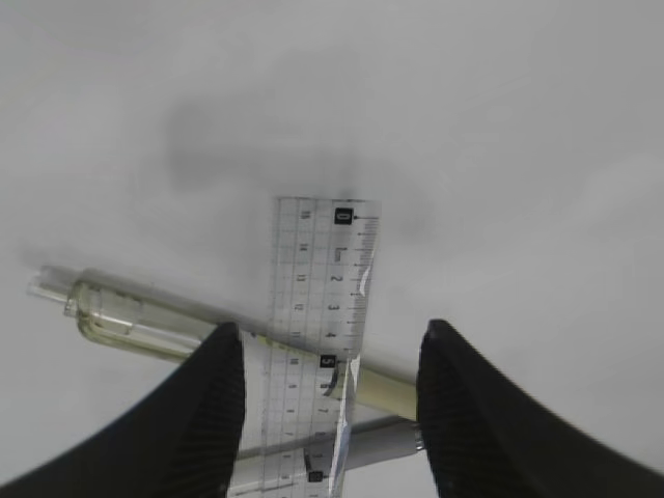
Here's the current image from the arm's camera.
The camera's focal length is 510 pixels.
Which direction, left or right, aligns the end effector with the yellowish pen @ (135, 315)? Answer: Left
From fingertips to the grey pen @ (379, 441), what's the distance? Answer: ~8.4 cm
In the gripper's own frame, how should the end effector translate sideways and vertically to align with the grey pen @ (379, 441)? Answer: Right by 1.8 cm / down by 7.3 cm
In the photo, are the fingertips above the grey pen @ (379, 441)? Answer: Yes
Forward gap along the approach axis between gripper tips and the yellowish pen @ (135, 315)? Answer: ~3.0 cm
